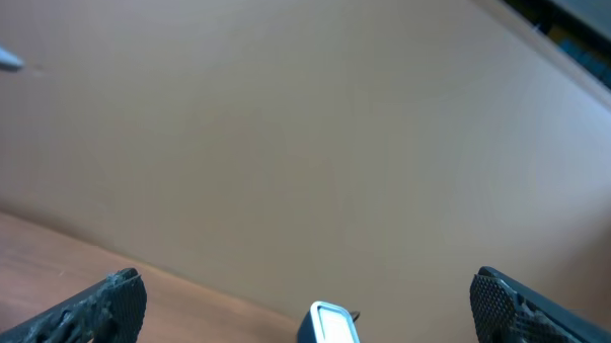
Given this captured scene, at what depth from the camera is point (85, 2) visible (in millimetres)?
513

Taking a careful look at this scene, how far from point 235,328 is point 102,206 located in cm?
31.4

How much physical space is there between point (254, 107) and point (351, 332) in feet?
1.390

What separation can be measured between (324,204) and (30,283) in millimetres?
459

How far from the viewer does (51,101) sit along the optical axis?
538 mm

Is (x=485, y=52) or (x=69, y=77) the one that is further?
(x=485, y=52)

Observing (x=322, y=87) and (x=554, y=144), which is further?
(x=554, y=144)

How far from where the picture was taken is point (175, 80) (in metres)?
0.558

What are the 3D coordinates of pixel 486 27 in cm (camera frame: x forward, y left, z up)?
(62.6, -35.2, 27.9)

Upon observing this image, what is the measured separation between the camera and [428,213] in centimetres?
68.3

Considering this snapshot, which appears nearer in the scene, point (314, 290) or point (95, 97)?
point (95, 97)

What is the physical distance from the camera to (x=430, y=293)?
28.33 inches

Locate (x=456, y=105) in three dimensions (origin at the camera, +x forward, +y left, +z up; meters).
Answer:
(0.647, -0.300, 0.131)

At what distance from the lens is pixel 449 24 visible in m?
0.613

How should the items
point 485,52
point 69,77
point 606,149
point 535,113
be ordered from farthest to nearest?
point 606,149 > point 535,113 > point 485,52 > point 69,77

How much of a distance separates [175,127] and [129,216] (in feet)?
0.592

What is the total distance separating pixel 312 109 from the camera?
0.603m

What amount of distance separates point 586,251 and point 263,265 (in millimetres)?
759

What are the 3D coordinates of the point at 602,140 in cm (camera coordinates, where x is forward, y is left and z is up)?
(71.6, -66.3, 7.0)

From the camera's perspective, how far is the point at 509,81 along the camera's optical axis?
65.5cm

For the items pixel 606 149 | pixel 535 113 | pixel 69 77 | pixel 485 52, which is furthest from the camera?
pixel 606 149

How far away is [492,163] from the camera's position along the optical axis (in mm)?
685

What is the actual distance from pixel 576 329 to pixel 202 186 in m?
0.590
